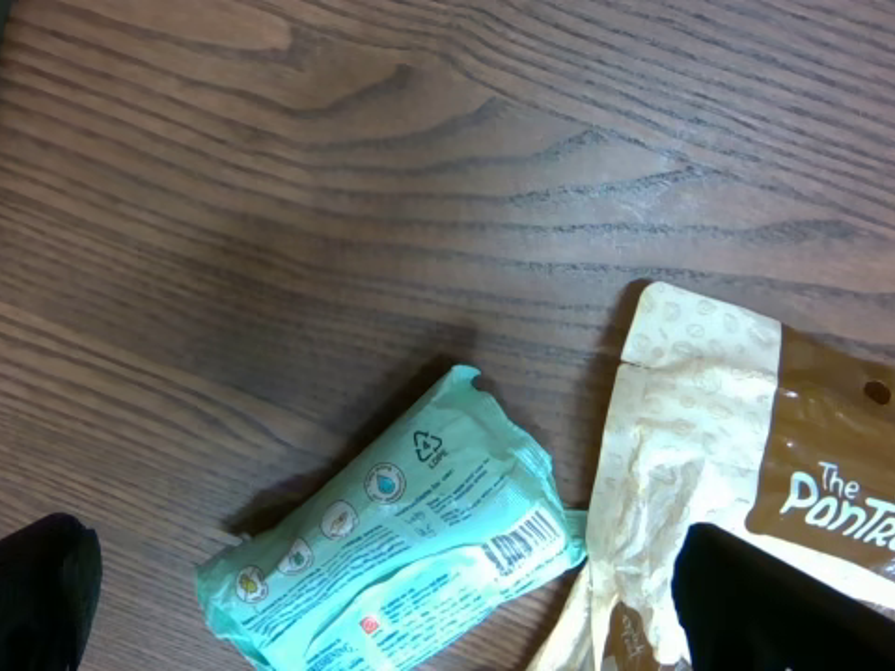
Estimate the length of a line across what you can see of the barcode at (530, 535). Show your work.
True size ≈ 2.3 cm
Endpoints: (493, 562), (551, 521)
Apparent size = √((551 − 493)² + (562 − 521)²) = 71 px
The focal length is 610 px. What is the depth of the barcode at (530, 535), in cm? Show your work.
Distance = focal length × true size / apparent size = 610 × 2.3 / 71 = 19.8 cm
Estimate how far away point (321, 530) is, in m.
0.199
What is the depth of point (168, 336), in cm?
21.6
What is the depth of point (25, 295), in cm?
21.9
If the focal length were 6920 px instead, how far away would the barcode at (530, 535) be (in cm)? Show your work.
Distance = focal length × true size / apparent size = 6920 × 2.3 / 71 = 224.2 cm
